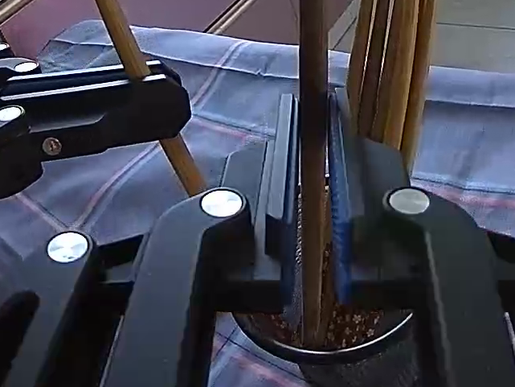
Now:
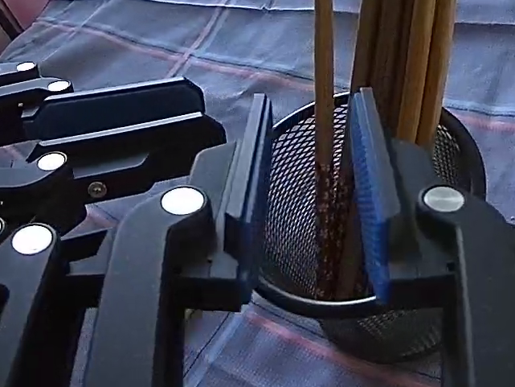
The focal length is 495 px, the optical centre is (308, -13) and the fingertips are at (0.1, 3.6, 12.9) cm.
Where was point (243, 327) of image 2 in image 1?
[230, 366]
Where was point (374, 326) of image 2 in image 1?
[351, 373]
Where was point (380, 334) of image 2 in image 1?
[356, 380]
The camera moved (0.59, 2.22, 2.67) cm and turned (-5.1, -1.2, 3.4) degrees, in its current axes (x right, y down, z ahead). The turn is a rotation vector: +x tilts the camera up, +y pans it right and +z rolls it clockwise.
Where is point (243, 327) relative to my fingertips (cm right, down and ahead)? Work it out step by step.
Match in image 1: (230, 366)
Lens distortion: too large to triangulate
Depth ~ 20.6 cm
Right of the camera ~ -3.3 cm
Down from the camera ~ 17.2 cm
Offset = (right, down, depth) - fingertips = (-3.3, 17.2, 20.6) - (0.1, 3.6, 12.9) = (-3.4, 13.6, 7.7) cm
Would closing now pinch that exact spot? no
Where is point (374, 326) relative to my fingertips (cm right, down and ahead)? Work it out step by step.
Match in image 1: (351, 373)
Lens distortion: too large to triangulate
Depth ~ 14.2 cm
Right of the camera ~ 2.3 cm
Down from the camera ~ 11.8 cm
Offset = (right, down, depth) - fingertips = (2.3, 11.8, 14.2) - (0.1, 3.6, 12.9) = (2.2, 8.2, 1.3) cm
Would closing now pinch that exact spot? no
